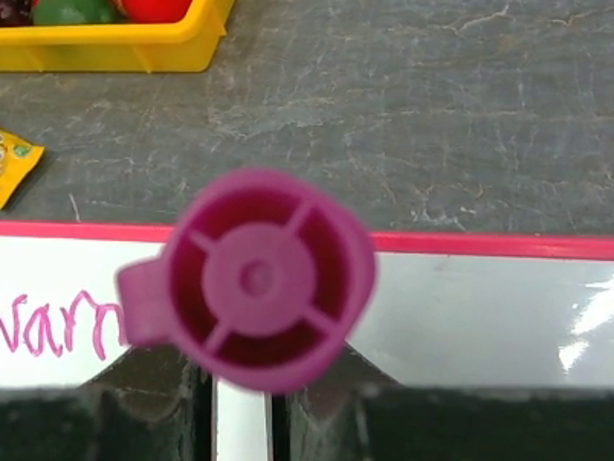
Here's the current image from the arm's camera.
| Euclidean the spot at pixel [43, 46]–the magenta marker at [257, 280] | 21.2 inches |
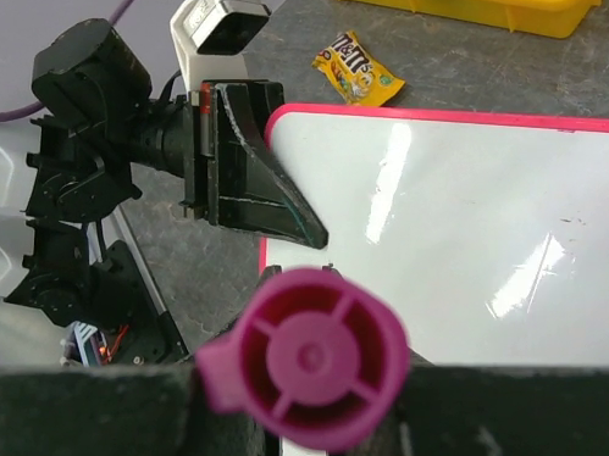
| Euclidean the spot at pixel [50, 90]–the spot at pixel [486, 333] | 12.5 inches |
